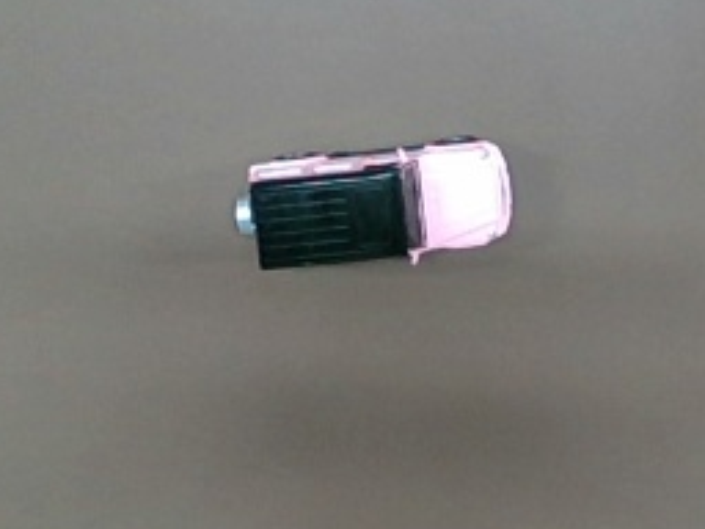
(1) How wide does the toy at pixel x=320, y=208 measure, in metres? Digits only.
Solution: 0.051
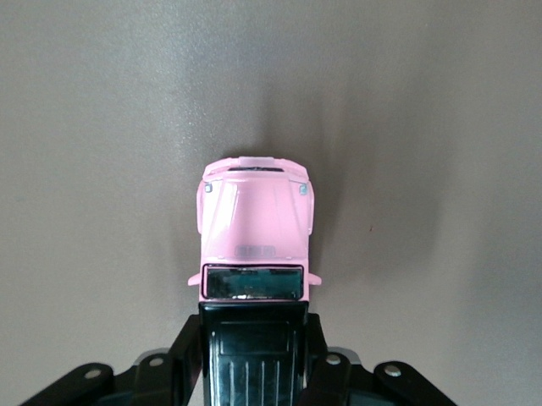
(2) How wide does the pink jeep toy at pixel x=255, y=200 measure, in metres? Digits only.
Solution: 0.047
